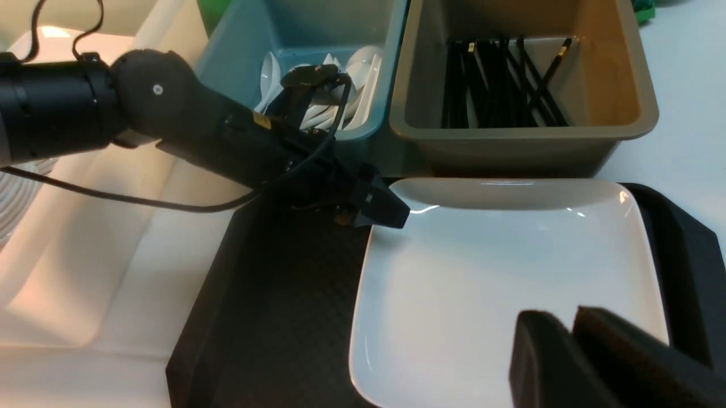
[request] Estimate depth: the spot at x=200, y=294. Give it in cm.
[reply] 46.7
[request] How much distance separates the camera from the spot at x=440, y=242, in cm?
[reply] 48.8
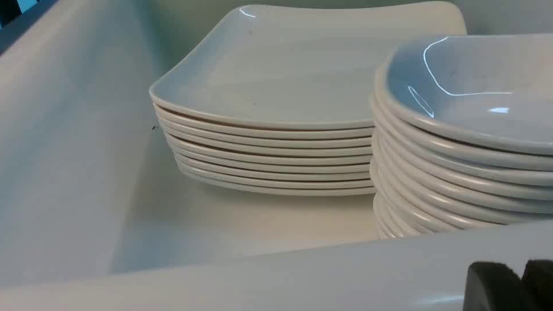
[request] Estimate depth: the spot at x=153, y=64. Give it in cm.
[reply] 56.1
[request] How much distance separates the camera from the spot at x=75, y=69, in cm?
[reply] 38.5
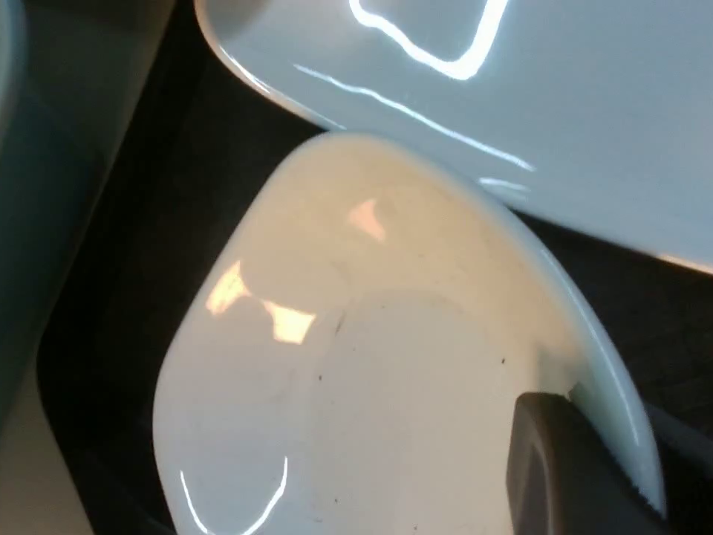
[request] Estimate depth: the spot at x=28, y=405. Give it in cm.
[reply] 21.5
[request] How much distance separates the camera from the spot at x=590, y=349, in cm?
[reply] 10.5
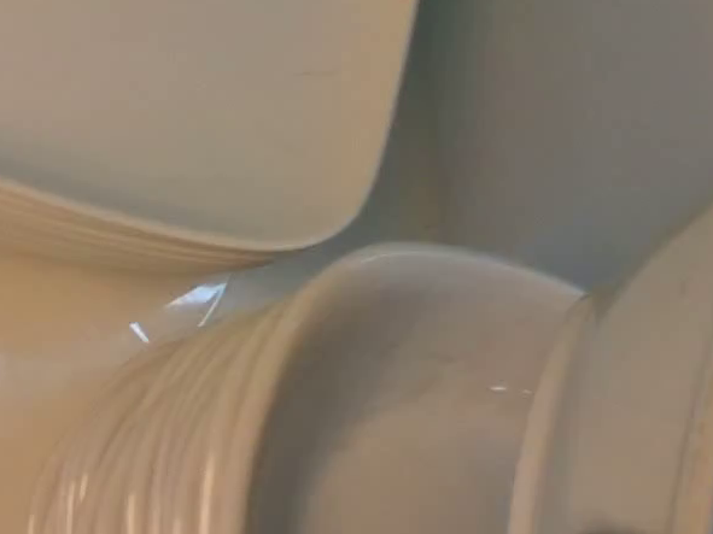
[request] Estimate depth: the spot at x=24, y=138. Give it in cm.
[reply] 25.4
[request] How much distance separates the camera from the spot at x=81, y=269, in cm?
[reply] 32.2
